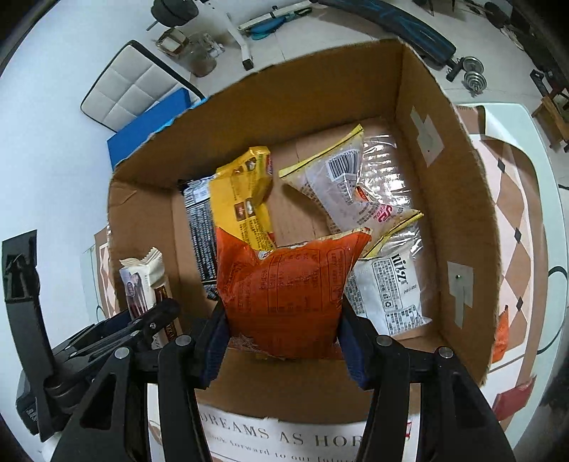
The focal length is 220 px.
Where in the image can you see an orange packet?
[500,336]

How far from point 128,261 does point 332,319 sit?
0.623 ft

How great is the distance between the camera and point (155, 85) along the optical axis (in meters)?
0.535

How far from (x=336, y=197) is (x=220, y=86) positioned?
1470mm

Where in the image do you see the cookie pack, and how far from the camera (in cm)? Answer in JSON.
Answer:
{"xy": [142, 281], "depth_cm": 14.9}

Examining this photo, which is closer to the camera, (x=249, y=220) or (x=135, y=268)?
(x=135, y=268)

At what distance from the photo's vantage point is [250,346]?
10.0 cm

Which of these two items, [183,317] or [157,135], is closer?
[157,135]

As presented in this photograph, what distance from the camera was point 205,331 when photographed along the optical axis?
0.077 m

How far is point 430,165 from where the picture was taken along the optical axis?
0.467 ft

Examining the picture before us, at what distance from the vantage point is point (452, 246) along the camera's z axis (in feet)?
0.437

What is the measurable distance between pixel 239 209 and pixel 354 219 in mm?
104

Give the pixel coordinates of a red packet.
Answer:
(512, 398)

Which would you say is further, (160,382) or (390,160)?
(390,160)

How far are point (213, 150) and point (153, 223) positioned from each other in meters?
0.127

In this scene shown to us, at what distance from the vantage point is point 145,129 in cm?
59.6

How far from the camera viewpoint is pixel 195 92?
2.113 feet

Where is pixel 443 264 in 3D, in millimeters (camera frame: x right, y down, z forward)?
(136, 22, 154)

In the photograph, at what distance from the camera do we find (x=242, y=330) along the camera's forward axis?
0.312 feet

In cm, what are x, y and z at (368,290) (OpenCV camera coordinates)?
(6.8, 4.2, 17.1)

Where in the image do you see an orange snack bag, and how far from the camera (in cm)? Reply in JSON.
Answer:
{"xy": [285, 288], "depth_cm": 8.9}
